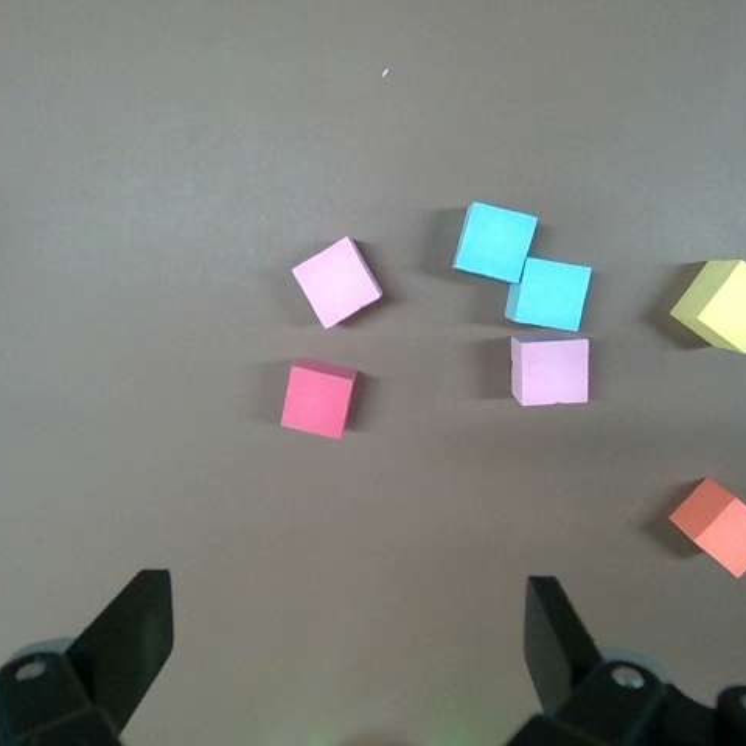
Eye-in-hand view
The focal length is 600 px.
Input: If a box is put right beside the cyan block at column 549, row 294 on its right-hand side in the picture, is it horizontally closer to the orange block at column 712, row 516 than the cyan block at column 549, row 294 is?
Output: yes
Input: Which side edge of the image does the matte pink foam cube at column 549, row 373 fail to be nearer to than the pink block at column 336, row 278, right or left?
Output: left
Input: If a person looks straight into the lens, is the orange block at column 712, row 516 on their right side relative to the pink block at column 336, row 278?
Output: no
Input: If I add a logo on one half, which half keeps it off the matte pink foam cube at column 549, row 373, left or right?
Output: left
